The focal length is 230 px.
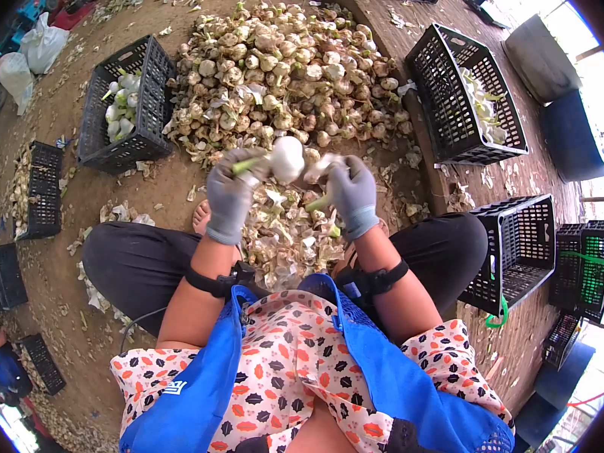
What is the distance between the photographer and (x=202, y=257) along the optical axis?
311 millimetres

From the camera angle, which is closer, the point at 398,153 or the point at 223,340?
the point at 223,340

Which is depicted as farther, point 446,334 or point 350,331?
point 446,334

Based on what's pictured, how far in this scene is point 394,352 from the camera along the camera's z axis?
199 mm

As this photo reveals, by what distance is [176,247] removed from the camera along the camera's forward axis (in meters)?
0.398

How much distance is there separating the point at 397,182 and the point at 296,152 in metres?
0.580

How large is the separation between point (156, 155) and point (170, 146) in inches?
2.48

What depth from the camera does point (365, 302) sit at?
36.5cm

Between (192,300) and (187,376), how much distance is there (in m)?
0.152

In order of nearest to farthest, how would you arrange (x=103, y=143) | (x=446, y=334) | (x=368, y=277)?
(x=446, y=334) → (x=368, y=277) → (x=103, y=143)

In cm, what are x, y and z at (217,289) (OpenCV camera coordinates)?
(-12.4, 9.4, 32.0)

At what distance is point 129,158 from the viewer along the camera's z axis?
633 mm

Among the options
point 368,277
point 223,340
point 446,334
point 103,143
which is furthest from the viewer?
point 103,143

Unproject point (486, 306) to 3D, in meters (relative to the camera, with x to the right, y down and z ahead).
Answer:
(0.557, 0.237, 0.501)

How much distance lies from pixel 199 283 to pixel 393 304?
0.980 ft

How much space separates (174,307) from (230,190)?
0.642ft

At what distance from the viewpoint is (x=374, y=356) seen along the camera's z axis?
0.623 feet

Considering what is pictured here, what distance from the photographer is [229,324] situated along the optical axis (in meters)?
0.234

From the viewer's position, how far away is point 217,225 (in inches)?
11.79

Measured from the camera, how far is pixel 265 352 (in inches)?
7.70

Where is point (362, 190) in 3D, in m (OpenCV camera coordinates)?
(0.089, -0.053, 0.331)

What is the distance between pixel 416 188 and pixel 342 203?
0.598 metres

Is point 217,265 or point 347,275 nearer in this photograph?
point 217,265
